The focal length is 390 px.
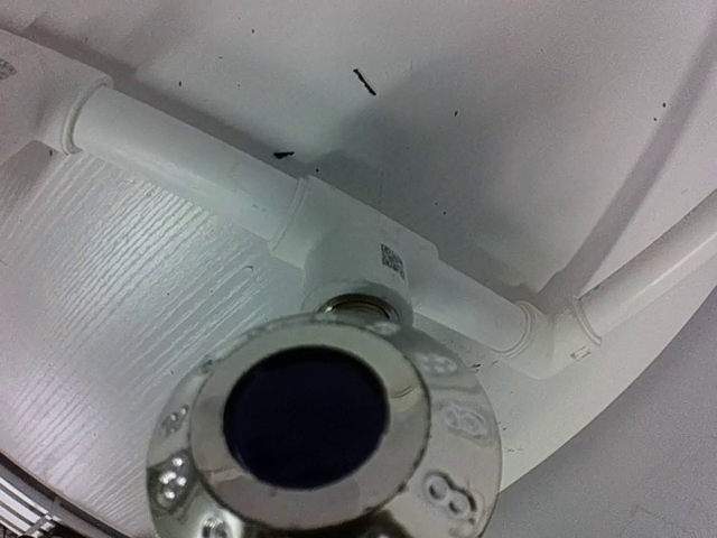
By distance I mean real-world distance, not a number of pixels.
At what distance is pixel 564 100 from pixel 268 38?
0.146 meters

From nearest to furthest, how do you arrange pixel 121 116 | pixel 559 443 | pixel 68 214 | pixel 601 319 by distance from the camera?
pixel 121 116
pixel 68 214
pixel 601 319
pixel 559 443

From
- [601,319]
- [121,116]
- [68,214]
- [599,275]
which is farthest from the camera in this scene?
[599,275]

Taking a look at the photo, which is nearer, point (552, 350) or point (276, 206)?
point (276, 206)

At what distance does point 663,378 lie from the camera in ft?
0.875

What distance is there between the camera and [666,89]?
0.173m

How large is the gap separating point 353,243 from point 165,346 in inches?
4.34

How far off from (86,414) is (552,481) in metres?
0.365

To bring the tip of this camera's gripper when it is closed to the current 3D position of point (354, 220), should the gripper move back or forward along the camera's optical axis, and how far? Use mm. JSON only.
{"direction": "forward", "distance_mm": 50}

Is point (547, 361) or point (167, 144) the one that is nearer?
point (167, 144)

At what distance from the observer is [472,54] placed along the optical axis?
0.490ft

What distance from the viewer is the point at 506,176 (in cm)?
17.4

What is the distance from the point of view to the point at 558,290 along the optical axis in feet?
0.681

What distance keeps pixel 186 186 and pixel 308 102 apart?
0.059 meters

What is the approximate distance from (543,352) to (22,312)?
0.269 m

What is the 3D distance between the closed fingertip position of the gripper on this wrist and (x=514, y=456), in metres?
0.234

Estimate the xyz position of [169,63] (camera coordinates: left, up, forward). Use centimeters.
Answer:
(7.2, 8.3, 12.8)

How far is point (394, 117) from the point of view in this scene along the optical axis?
15.4 centimetres

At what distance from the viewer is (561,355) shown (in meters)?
0.175

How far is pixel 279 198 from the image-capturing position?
14.0cm

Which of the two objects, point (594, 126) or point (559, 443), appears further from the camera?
point (559, 443)

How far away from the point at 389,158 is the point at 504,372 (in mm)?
150

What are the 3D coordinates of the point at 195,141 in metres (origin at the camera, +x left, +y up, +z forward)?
(0.056, 0.046, 0.127)

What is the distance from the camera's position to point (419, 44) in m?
0.144

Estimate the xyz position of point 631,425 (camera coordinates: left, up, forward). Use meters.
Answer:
(-0.253, -0.140, 0.265)

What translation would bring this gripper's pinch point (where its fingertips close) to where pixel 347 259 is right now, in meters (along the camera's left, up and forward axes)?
(0.003, 0.055, 0.032)

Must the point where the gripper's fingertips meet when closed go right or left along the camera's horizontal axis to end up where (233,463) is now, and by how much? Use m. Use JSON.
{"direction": "left", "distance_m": 0.024}
